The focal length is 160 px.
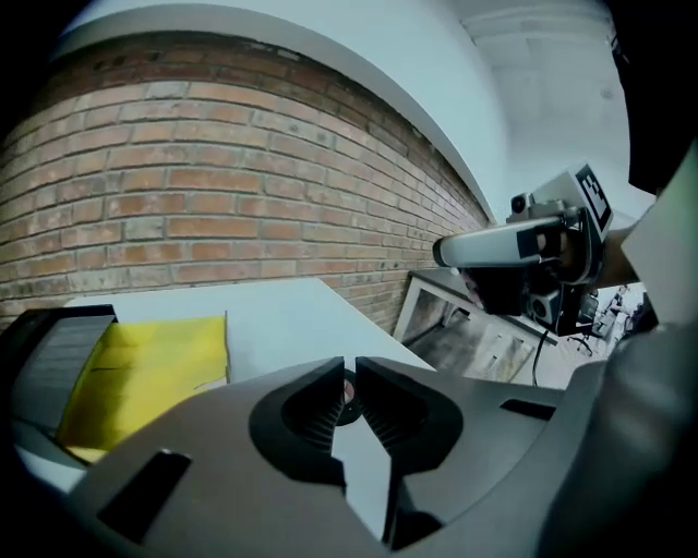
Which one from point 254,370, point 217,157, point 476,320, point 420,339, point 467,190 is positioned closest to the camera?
point 254,370

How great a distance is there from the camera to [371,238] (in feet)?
2.139

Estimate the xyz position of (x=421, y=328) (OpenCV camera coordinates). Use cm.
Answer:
(67.2, 47.0, 143.2)

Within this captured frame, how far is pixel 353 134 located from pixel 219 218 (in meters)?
0.481

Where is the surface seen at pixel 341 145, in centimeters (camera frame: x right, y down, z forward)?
(-2.4, -42.1, 43.7)

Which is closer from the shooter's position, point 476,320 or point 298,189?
point 298,189

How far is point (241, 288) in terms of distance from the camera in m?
0.395

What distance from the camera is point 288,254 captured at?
47.7 cm

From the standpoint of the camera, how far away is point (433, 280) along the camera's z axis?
81.7 cm

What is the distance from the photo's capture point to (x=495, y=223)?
5.774ft

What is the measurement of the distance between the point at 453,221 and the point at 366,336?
1203 millimetres

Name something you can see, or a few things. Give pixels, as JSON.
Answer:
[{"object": "roll", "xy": [347, 385]}]

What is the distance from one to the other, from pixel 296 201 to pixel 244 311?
32.2 cm

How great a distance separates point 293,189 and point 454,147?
751 mm

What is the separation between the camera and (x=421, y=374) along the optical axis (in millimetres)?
73

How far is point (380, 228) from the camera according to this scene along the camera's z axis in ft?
2.176

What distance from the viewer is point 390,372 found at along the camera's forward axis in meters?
0.080

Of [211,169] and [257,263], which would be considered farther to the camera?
[257,263]
